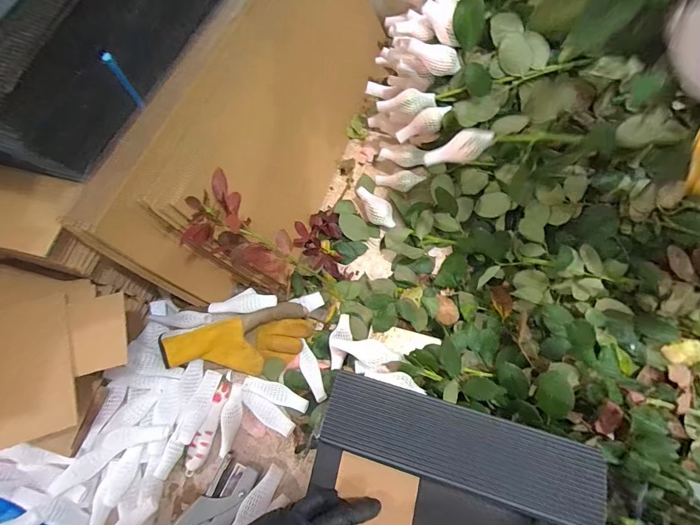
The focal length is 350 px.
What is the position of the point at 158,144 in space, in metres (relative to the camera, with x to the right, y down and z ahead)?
(-0.206, -0.127, 0.374)

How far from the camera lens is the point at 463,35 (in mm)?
446

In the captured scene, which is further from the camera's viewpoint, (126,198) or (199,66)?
(199,66)

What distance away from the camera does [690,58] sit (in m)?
0.211

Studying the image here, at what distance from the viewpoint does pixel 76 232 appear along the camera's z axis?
1.051 ft

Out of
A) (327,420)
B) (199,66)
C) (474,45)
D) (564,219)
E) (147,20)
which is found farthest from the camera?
(564,219)

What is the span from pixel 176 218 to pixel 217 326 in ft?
0.497

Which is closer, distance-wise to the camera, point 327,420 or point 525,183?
point 327,420

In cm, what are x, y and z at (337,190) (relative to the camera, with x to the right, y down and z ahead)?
(-2.2, -12.3, 59.9)

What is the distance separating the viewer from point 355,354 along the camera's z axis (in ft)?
1.443

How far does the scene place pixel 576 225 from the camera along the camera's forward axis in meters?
0.513

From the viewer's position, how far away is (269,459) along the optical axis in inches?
17.94

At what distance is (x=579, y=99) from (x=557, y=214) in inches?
5.98

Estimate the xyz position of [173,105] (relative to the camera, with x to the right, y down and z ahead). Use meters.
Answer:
(-0.197, -0.175, 0.389)

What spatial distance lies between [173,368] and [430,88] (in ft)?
1.711

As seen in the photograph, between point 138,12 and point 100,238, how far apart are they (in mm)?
217

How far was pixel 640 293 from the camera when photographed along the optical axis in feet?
1.541

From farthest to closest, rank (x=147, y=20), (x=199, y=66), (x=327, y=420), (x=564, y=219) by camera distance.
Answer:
(x=564, y=219) > (x=199, y=66) > (x=147, y=20) > (x=327, y=420)

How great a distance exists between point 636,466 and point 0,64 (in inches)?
24.92

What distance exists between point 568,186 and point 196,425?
600 millimetres

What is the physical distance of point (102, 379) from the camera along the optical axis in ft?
1.434

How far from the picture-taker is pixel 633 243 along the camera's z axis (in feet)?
1.637

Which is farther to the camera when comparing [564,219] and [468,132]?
[564,219]
